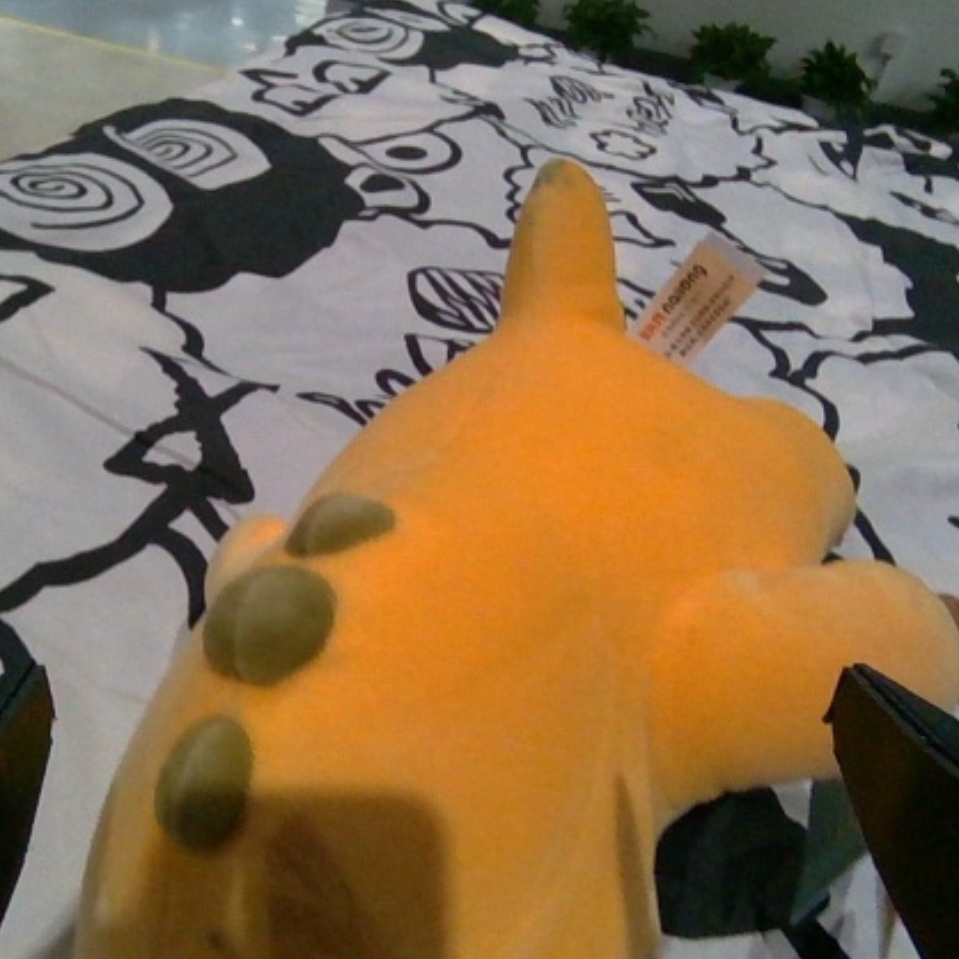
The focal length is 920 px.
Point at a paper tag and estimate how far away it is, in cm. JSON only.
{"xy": [700, 294], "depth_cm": 26.0}
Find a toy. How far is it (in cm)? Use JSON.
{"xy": [540, 595], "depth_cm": 16.3}
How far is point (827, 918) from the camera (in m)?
0.24
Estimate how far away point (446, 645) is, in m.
0.15
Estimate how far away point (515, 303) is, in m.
0.26
